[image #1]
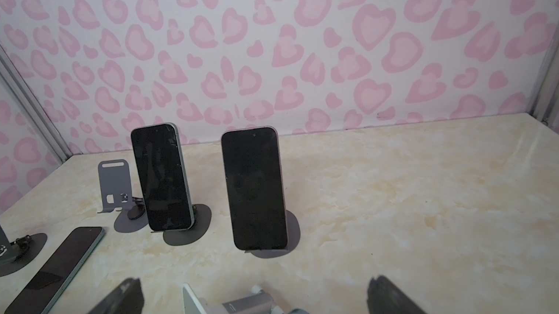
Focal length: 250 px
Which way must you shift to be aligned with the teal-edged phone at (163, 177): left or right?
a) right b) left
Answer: b)
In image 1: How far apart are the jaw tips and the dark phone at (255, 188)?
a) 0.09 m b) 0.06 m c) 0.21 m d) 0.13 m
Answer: c)
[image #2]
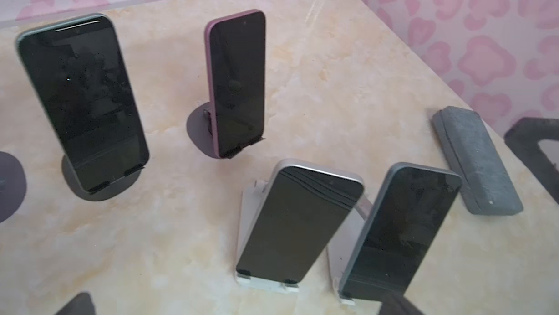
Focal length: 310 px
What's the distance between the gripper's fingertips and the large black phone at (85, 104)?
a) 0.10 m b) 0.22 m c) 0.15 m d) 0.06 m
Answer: b)
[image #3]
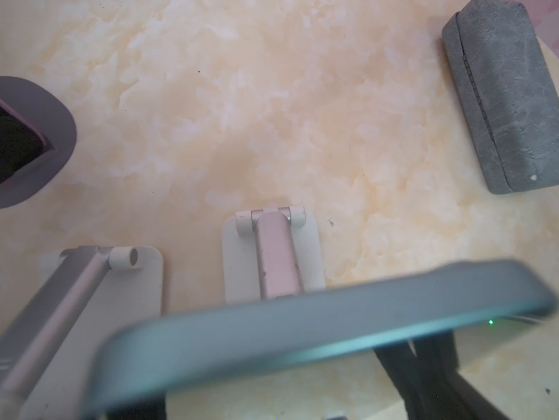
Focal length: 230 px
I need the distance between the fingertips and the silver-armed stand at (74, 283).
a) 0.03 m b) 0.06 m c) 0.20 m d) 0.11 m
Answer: d)
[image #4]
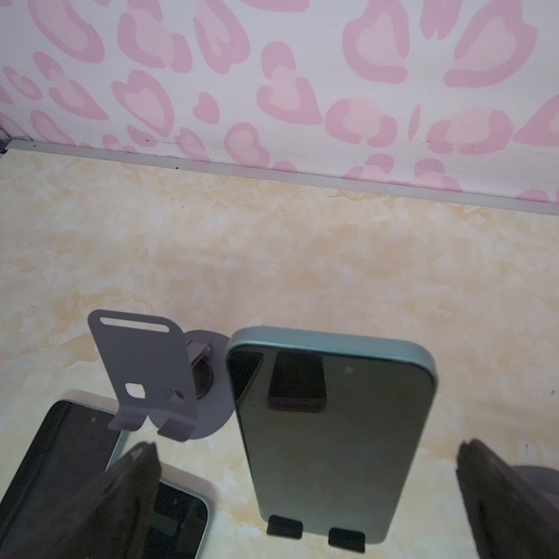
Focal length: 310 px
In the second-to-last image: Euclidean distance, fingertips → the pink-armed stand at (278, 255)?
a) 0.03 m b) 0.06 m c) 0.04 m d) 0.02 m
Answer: c)
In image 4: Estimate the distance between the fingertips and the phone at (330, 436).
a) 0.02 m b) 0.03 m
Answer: b)
